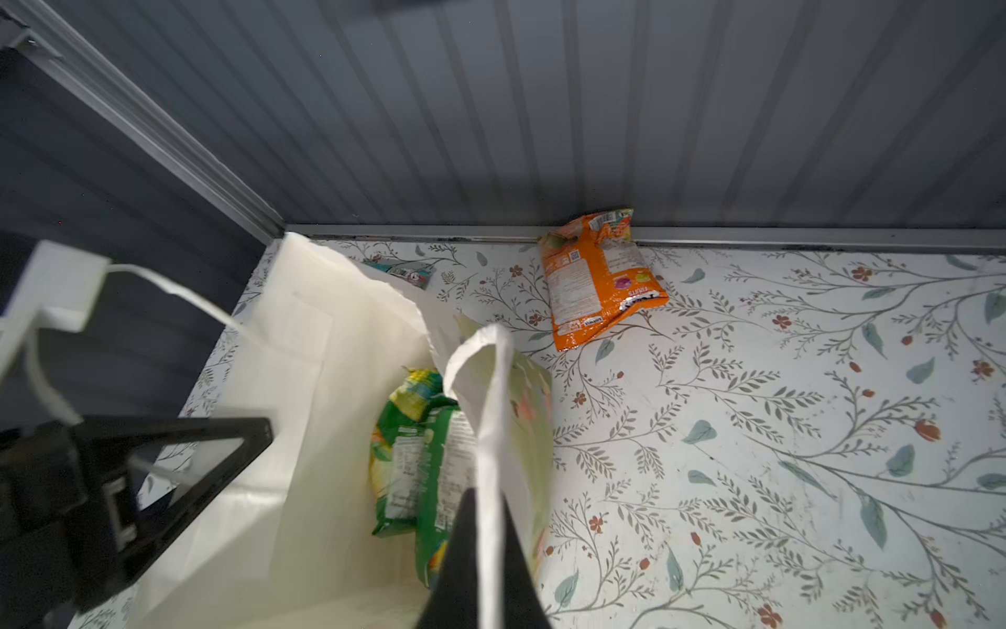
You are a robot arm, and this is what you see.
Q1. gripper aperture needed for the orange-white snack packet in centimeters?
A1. About 11.1 cm.

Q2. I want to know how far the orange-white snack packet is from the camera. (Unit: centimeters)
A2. About 40.6 cm.

